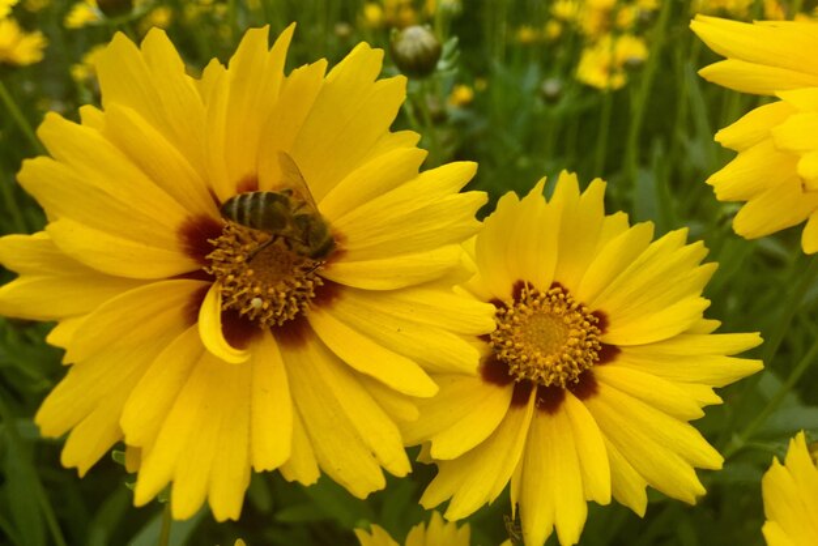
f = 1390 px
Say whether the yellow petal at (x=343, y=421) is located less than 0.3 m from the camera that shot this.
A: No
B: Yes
B
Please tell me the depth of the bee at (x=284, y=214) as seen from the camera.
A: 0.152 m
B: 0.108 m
A
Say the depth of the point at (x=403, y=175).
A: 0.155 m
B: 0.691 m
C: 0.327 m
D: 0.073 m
A
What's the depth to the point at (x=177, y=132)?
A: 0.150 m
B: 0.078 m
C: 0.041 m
A
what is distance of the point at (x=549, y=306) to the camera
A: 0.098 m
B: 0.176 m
B
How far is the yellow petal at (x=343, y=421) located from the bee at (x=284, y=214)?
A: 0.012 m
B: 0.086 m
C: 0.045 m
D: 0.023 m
D
